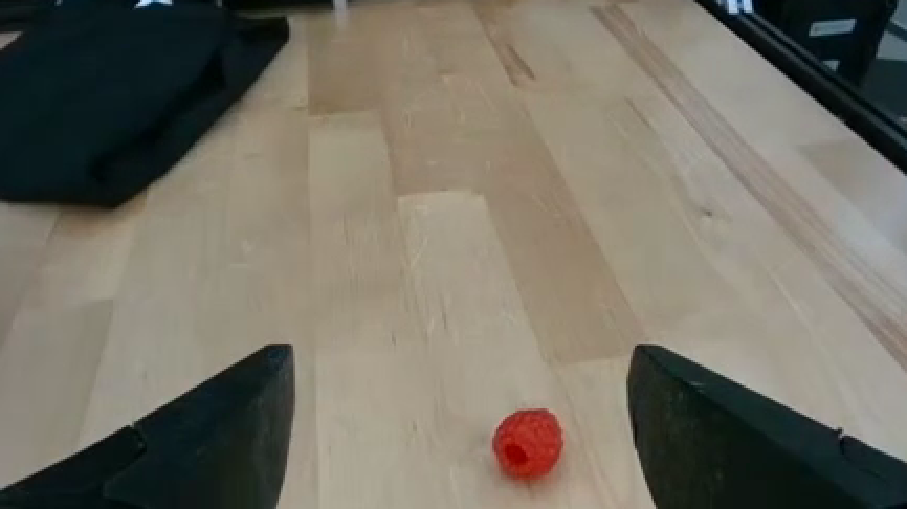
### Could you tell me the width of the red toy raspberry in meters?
0.024 meters.

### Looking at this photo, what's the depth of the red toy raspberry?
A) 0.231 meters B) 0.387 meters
A)

